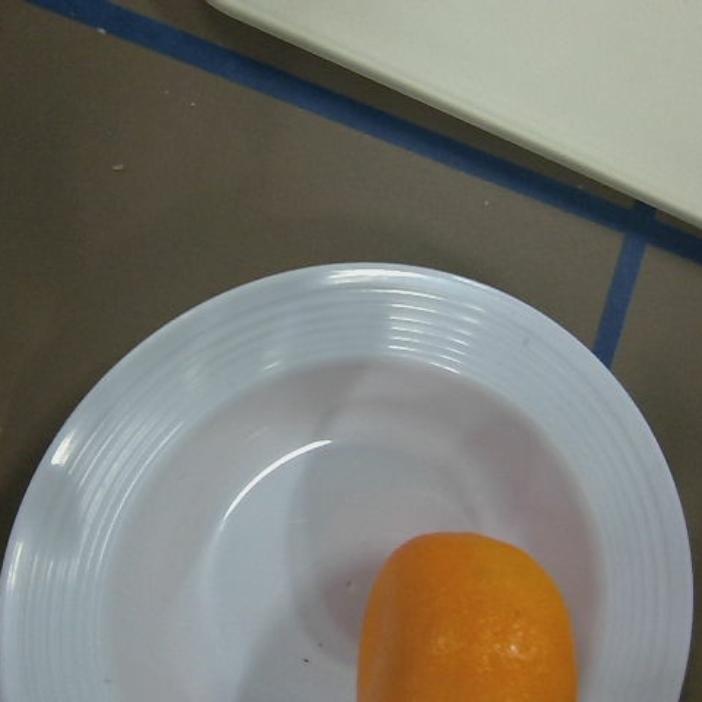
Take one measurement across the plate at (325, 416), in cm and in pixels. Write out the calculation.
Real size ≈ 20.3 cm
Opposite edges: (31, 483), (672, 483)
Size in the image = 672 − 31 = 641 px
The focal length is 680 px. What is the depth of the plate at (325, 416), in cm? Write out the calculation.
Depth = focal length × real size ÷ size in the image = 680 × 20.3 ÷ 641 = 21.5 cm
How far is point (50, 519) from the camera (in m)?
0.194
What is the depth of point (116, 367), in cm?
19.5
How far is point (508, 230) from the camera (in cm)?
25.3
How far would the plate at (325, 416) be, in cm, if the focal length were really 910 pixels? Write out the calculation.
Depth = focal length × real size ÷ size in the image = 910 × 20.3 ÷ 641 = 28.8 cm
